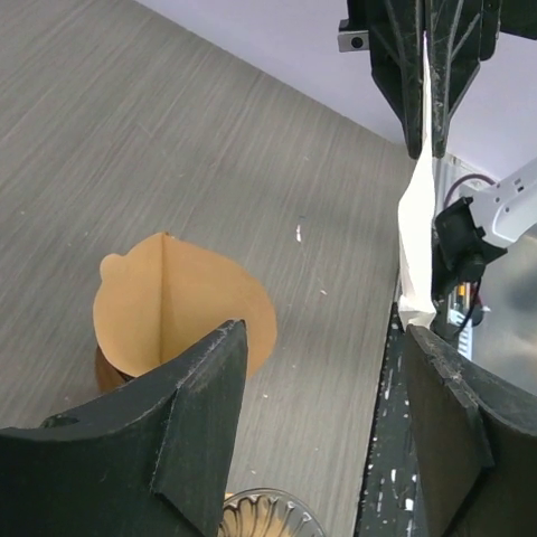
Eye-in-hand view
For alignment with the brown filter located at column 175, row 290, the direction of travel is left.
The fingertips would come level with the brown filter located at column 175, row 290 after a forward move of 11.7 cm.
